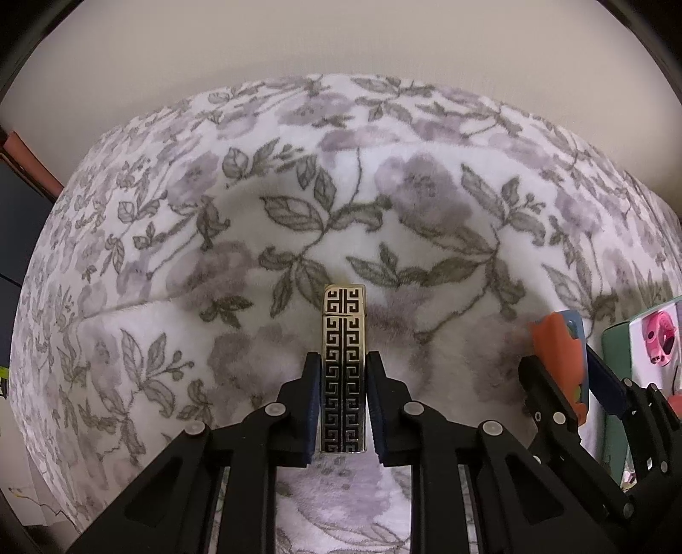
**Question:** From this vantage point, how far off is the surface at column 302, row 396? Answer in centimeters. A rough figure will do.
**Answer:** 8 centimeters

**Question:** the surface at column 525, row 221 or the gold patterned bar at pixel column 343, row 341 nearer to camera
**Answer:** The gold patterned bar at pixel column 343, row 341

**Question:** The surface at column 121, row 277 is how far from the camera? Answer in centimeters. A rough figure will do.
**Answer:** 18 centimeters

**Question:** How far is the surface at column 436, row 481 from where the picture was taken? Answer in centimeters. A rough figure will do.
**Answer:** 5 centimeters

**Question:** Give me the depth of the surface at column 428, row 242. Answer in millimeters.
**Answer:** 157 millimeters

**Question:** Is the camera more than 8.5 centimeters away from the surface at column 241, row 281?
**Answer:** Yes

